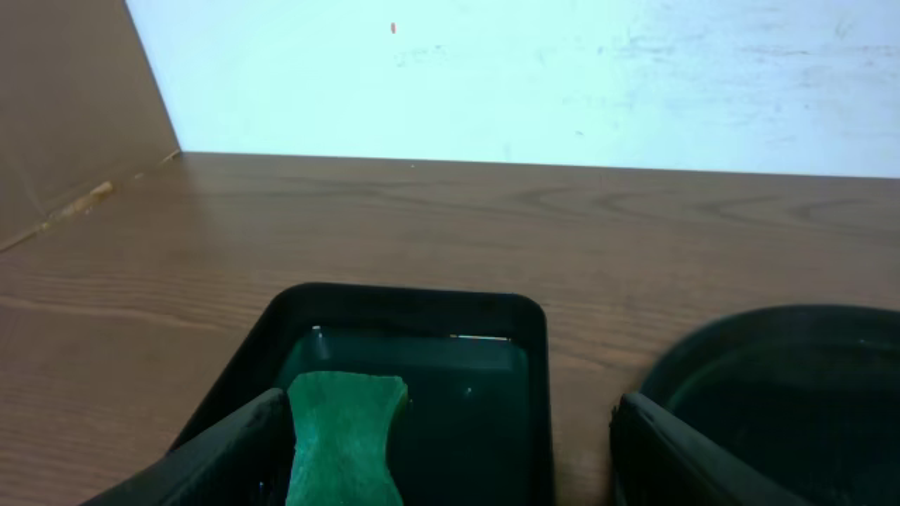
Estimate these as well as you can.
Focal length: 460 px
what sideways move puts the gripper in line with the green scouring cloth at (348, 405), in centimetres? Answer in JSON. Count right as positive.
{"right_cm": -5.8}

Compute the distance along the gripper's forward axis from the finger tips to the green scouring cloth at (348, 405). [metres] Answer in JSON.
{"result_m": 0.119}

